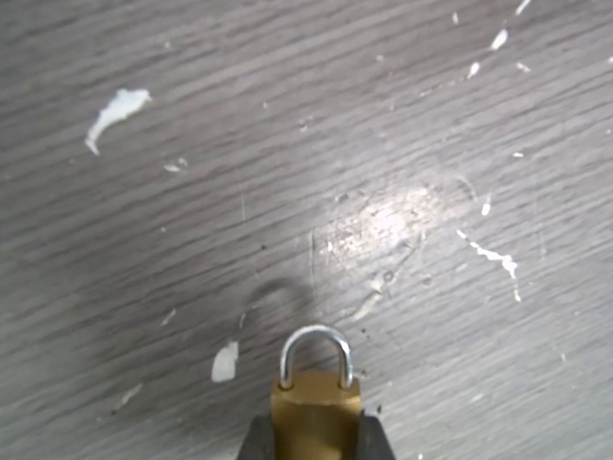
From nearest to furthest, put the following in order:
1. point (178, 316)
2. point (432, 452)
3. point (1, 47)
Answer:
point (1, 47) → point (178, 316) → point (432, 452)

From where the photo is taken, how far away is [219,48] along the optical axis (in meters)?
0.08

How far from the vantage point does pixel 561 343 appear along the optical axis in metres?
0.12

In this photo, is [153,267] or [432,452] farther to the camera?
[432,452]

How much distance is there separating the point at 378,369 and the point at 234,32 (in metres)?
0.09

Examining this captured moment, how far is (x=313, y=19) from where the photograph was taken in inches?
3.11

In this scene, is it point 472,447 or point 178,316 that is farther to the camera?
point 472,447

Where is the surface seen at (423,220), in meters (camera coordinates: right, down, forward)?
(0.031, -0.002, 0.098)

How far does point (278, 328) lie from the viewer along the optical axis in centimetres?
9.8

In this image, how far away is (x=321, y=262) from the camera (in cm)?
9.5

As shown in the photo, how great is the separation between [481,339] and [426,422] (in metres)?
0.03

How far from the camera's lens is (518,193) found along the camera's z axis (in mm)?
101

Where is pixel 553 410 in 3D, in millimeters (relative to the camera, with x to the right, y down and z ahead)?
(85, 58, 129)

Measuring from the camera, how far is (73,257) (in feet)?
0.27

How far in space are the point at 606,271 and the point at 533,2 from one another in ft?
0.26

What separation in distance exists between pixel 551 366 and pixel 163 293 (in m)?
0.12

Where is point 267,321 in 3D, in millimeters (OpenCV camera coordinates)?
(-10, 22, 97)

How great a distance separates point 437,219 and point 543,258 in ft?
0.12

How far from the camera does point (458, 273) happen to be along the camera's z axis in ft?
0.34

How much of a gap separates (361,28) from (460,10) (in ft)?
0.08

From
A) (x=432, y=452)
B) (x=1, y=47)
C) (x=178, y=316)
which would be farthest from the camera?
(x=432, y=452)

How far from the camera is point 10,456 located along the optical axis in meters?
0.09

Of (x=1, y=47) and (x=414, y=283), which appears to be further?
(x=414, y=283)
